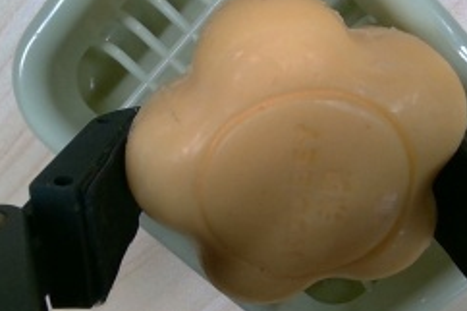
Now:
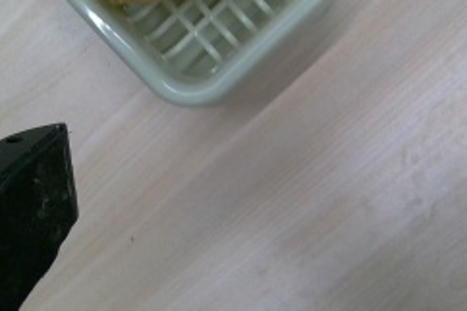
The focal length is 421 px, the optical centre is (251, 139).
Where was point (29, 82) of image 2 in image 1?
hidden
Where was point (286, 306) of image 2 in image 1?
out of view
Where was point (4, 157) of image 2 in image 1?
on the gripper
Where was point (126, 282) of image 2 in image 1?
out of view
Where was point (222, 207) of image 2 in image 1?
out of view
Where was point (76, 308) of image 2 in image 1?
out of view
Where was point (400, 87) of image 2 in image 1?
out of view
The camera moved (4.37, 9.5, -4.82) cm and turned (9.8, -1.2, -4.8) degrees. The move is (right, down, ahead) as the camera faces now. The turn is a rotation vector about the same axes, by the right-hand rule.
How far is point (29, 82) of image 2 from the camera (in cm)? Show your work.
Same point in image 1: hidden, so can't triangulate
Depth by eye ≈ 19.0 cm
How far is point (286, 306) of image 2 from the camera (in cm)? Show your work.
Same point in image 1: out of view, so can't triangulate
Depth by eye ≈ 19.4 cm
